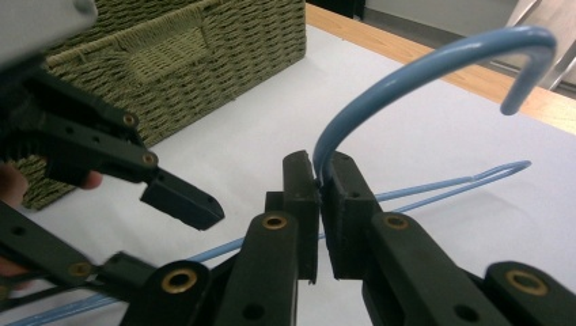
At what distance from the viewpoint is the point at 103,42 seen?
25.4 cm

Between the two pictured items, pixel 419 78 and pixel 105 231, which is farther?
pixel 105 231

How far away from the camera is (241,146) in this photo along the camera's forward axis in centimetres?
32.8

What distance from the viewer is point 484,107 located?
34.4cm

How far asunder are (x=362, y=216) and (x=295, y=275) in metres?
0.028

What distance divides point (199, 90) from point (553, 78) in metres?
1.657

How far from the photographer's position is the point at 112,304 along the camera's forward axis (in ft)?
0.748

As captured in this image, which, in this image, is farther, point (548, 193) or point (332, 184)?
point (548, 193)

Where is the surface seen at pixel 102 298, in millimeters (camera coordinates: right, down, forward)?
(-144, 106, 228)

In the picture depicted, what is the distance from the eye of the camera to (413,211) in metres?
0.265

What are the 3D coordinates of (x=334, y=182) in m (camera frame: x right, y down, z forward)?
(0.014, 0.006, 0.086)

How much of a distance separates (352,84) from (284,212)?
13.41 inches

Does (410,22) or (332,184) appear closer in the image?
(332,184)

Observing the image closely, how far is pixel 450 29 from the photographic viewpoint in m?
1.573

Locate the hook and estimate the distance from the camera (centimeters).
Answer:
[435,64], 6.1 centimeters

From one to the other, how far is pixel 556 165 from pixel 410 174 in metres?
0.142

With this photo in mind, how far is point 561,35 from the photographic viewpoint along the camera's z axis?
5.150 feet

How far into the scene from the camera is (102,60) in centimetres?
25.9
